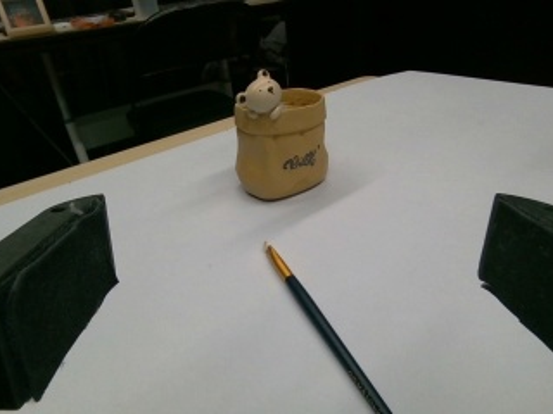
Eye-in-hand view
<question>Please tell me the depth of the surface at [510, 185] as seen from the camera. Report lengths in cm. Roughly is fine.</question>
<answer>32</answer>
<question>Please tell me the depth of the surface at [142, 214] as seen from the camera. Report lengths in cm. Roughly is fine.</question>
<answer>33</answer>
<question>Please tell me the depth of the surface at [405, 233] as seen from the camera. Report lengths in cm. Roughly is fine.</question>
<answer>27</answer>
<question>Please tell me the depth of the surface at [56, 181] as seen from the camera. Report lengths in cm. Roughly is fine.</question>
<answer>45</answer>
<question>Please tell me the depth of the surface at [498, 71] as seen from the camera. Report lengths in cm. Roughly is fine.</question>
<answer>98</answer>
<question>Please tell me the depth of the surface at [367, 180] as seen from the camera. Report lengths in cm. Roughly is fine.</question>
<answer>35</answer>
<question>Give me the depth of the surface at [253, 171]. Report lengths in cm. Roughly is fine.</question>
<answer>32</answer>
